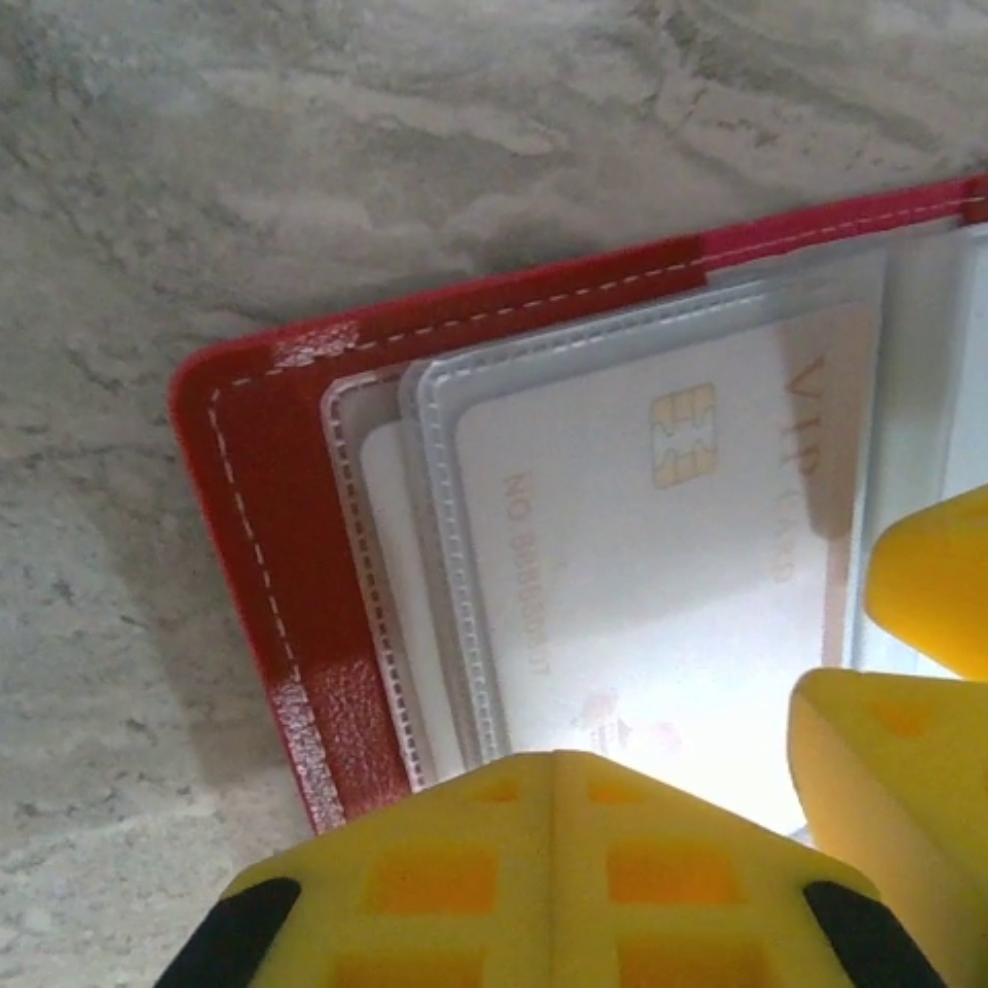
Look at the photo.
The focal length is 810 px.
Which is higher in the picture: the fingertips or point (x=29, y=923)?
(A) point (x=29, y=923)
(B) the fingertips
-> (B) the fingertips
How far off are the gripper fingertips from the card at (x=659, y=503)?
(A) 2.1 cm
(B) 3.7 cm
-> (B) 3.7 cm
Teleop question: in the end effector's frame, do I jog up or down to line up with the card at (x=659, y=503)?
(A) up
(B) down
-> (A) up
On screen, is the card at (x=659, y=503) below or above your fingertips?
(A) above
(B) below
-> (A) above
